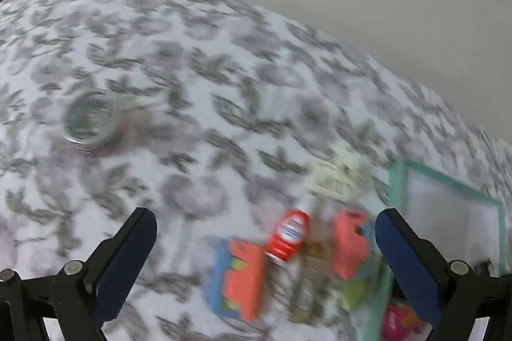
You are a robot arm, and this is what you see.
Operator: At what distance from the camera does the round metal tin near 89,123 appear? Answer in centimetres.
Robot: 23.3
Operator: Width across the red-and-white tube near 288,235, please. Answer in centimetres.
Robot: 3.0
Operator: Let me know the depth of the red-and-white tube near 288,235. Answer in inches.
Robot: 9.2
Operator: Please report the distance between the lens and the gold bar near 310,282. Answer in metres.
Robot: 0.213
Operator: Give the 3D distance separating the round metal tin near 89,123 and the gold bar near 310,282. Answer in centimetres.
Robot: 26.0
